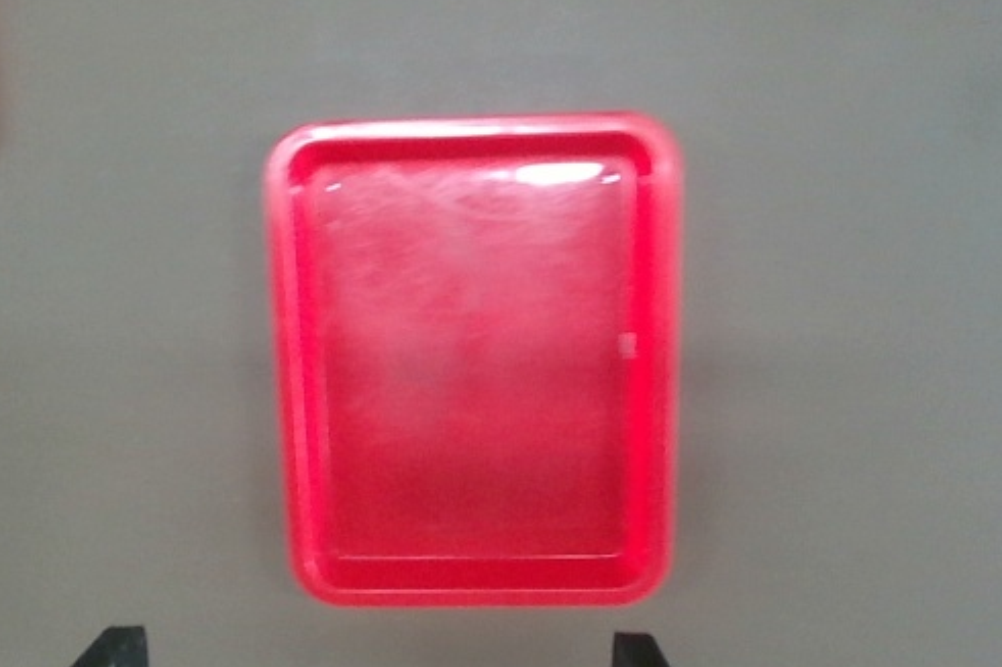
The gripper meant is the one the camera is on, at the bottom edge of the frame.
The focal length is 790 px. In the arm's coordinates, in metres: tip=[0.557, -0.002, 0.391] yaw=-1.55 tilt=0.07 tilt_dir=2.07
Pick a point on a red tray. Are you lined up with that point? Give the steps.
Red tray: pixel (478, 362)
Where the gripper would land: (456, 362)
Gap right in the image ≈ 0.016 m
Gap up in the image ≈ 0.000 m
Image right, in the arm's axes = (cos(yaw), sin(yaw)) = (cos(-1.55), sin(-1.55)) = (0.021, -1.000)
Image up, in the arm's axes = (-sin(yaw), cos(yaw)) = (1.000, 0.021)
Move = gap right · image right + gap up · image up = 0.016 · (0.021, -1.000) + 0.000 · (1.000, 0.021) = (0.000, -0.016) m
New position = tip + move = (0.557, -0.002) + (0.000, -0.016) = (0.557, -0.018) m
Distance to move = √(0.000² + (-0.016)²) = 0.016 m
Lined up (within 0.02 m)? 0.016 < 0.02, so yes
